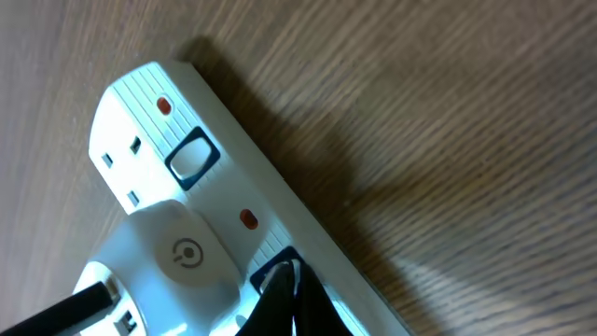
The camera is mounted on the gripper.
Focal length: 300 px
From where this photo was taken, how far away is pixel (70, 133)?
[a] 20.2 cm [b] 48.8 cm [c] 13.0 cm [d] 31.4 cm
=> [a] 20.2 cm
Is the white plug adapter at (178, 257) in excess of 6 cm from the lens?
[a] No [b] Yes
=> [b] Yes
Give me the range from the camera to the pale rocker switch at (188, 158).
[a] 5.4 cm [b] 11.1 cm [c] 22.6 cm
=> [b] 11.1 cm
does pixel (432, 13) sit further than 6.3 cm away from the lens
[a] Yes [b] No
=> [a] Yes
